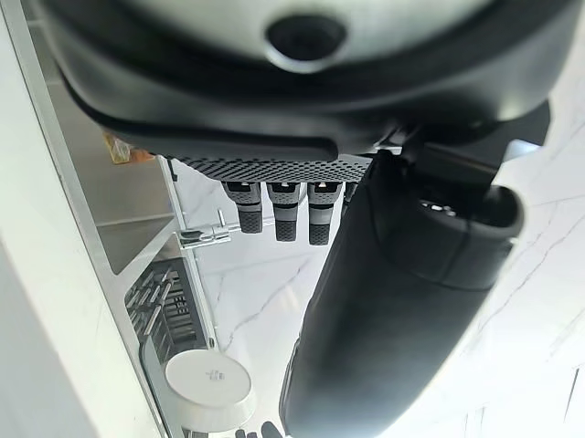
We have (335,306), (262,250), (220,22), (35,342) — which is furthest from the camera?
(262,250)

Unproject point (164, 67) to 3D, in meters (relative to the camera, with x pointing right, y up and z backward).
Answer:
(-0.027, 0.031, -0.052)

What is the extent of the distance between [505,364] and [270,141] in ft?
3.818

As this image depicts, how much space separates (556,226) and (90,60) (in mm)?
1125

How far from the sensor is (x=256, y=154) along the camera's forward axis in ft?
0.230

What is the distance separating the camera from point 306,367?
84mm

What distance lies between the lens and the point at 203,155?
0.237 feet

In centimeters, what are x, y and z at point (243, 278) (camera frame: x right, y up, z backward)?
(-17.9, -13.8, -80.0)

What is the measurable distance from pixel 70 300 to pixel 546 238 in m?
1.101

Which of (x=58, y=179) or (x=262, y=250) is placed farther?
(x=262, y=250)

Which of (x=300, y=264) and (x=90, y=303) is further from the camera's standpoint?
(x=300, y=264)

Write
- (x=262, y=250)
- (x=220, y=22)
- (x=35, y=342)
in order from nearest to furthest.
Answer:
(x=220, y=22) < (x=35, y=342) < (x=262, y=250)

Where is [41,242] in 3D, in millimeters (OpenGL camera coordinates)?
(-160, -7, -168)

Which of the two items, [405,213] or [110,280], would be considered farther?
[110,280]

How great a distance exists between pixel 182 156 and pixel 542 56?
0.256ft

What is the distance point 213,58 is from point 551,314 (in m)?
1.217

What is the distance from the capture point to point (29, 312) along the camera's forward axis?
0.555 feet

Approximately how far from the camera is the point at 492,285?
6.6 centimetres

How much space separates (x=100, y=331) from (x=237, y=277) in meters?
0.595

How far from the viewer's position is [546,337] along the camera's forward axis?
36.01 inches

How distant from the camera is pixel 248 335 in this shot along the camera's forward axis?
0.855 meters

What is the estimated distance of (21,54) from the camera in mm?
167

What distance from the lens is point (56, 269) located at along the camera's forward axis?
176mm
